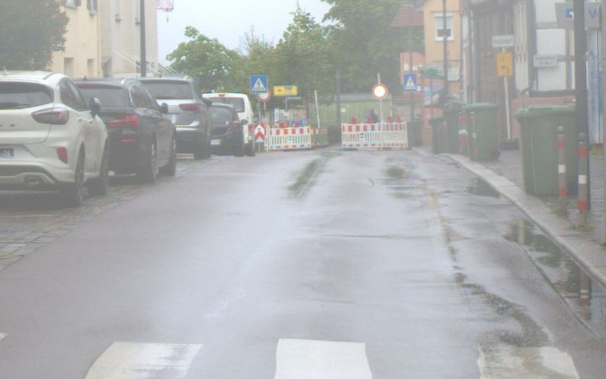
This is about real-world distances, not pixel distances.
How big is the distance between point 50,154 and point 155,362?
1264 cm

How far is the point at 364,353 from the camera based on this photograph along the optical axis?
40.6 feet

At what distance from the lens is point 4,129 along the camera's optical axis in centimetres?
2451

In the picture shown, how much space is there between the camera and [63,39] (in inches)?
1867

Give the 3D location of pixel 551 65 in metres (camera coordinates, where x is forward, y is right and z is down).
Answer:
(58.30, 6.42, -3.20)

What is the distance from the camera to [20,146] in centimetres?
2442

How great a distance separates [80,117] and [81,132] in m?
0.17

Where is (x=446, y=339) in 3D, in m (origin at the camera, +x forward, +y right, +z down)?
(12.86, 0.81, 0.85)

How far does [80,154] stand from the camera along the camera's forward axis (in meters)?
24.6

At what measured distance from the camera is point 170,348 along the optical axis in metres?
12.7

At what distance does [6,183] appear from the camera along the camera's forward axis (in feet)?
80.6

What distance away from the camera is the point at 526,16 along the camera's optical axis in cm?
6894

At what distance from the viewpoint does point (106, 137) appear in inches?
1023

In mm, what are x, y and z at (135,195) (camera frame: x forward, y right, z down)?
(27349, -2041, 79)
